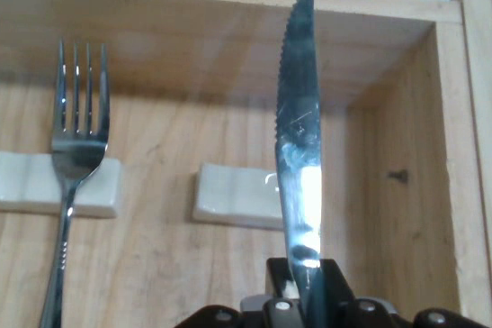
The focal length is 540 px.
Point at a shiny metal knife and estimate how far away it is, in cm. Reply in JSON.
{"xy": [299, 165], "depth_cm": 17.6}
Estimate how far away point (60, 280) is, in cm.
30.2
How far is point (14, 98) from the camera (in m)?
0.355
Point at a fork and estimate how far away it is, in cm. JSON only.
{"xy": [79, 148], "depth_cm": 31.9}
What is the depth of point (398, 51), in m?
0.311
